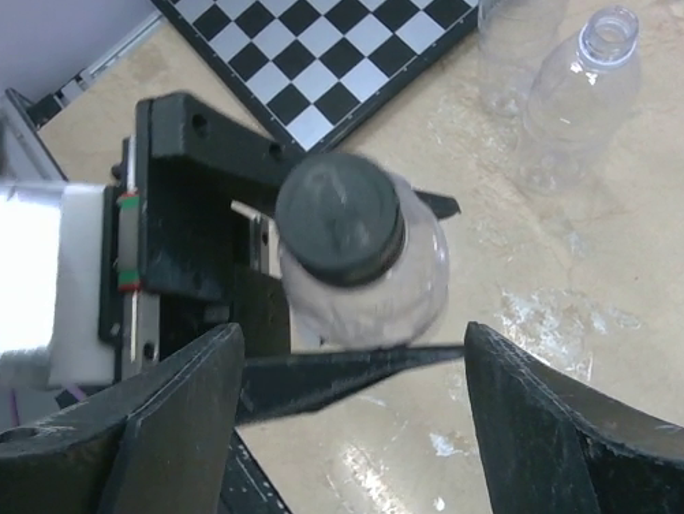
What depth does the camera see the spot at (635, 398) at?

42.8 centimetres

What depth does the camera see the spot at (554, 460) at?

8.2 centimetres

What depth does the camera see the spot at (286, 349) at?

23.7 centimetres

